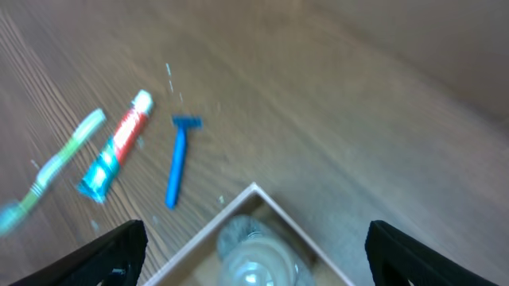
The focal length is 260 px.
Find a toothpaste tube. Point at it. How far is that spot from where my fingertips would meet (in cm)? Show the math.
Where the fingertips would meet: pixel (251, 236), depth ≈ 9.5 cm
Toothpaste tube: pixel (105, 168), depth ≈ 31.9 cm
Forward = object depth - fingertip depth = 31.9 - 9.5 = 22.4 cm
Right of the fingertips ≈ -18.2 cm
Down from the fingertips ≈ -0.2 cm
Total distance = √(forward² + right² + down²) = √(22.4² + (-18.2)² + (-0.2)²) = 28.9 cm
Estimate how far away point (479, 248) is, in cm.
25.4
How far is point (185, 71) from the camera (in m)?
0.37
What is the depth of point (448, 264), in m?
0.06
